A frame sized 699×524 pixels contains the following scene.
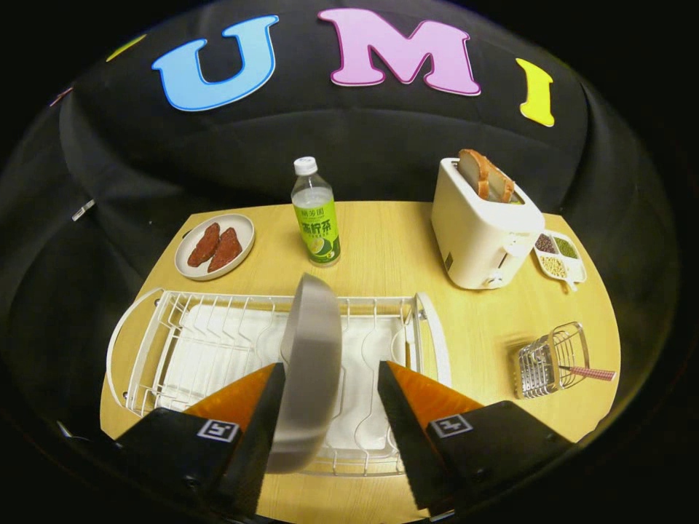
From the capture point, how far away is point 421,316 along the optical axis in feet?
0.86

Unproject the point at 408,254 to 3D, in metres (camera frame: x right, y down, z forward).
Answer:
(0.111, -0.017, 0.440)

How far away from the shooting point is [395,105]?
40.7cm

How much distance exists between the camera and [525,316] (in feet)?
1.05

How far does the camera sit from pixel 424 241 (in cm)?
46.1

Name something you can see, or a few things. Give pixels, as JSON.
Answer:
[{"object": "grey plate", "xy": [310, 364]}, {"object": "spoon", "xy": [590, 373]}, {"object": "basket", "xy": [548, 362]}, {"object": "dish rack", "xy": [151, 342]}]

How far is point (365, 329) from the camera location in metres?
0.33

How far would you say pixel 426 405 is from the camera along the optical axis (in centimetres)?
8.4

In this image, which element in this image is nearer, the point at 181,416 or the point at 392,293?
the point at 181,416

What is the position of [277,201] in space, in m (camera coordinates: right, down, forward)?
(-0.196, -0.191, 0.616)

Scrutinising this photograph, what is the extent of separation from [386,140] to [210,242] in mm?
478

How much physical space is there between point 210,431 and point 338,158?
0.58 m

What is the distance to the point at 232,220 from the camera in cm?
51.5

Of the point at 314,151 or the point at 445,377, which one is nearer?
the point at 445,377

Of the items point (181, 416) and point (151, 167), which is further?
point (151, 167)

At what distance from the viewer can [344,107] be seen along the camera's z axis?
0.41 m

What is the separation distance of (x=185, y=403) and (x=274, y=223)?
1.520 feet

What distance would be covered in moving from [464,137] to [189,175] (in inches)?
28.52
